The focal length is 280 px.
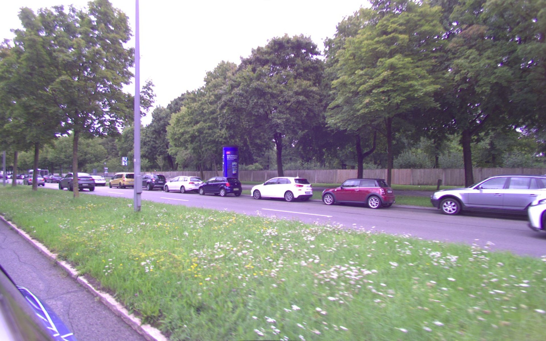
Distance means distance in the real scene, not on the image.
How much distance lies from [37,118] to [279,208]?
1026 cm

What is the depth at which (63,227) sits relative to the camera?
20.2 feet

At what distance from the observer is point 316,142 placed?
2306 cm

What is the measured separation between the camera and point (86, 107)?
10.5m

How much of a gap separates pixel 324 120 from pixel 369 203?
29.5 ft

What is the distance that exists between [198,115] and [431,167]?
27.7 m

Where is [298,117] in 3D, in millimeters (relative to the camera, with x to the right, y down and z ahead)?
(1907, -3231, 18189)

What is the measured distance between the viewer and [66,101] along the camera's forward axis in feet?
40.2

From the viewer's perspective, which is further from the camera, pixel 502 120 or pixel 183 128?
pixel 183 128

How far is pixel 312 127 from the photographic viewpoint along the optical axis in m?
23.0

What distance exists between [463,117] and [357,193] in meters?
8.74

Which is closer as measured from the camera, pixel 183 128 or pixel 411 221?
pixel 411 221

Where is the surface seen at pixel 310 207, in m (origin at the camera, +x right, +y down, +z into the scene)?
(2.02, 1.78, 13.57)

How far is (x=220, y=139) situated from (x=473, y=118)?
20834 mm

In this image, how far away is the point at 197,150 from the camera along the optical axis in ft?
117

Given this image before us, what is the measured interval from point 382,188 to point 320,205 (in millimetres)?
3346

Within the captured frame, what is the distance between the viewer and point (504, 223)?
9.45 meters

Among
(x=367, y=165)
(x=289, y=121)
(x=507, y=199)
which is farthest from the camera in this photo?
(x=367, y=165)

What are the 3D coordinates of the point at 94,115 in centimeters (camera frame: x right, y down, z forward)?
(-690, -210, 1126)

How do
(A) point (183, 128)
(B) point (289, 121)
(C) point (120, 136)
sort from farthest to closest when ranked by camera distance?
(A) point (183, 128), (B) point (289, 121), (C) point (120, 136)

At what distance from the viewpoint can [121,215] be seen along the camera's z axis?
25.2 feet

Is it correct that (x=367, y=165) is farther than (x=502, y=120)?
Yes

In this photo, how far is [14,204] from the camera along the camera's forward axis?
11.9 meters
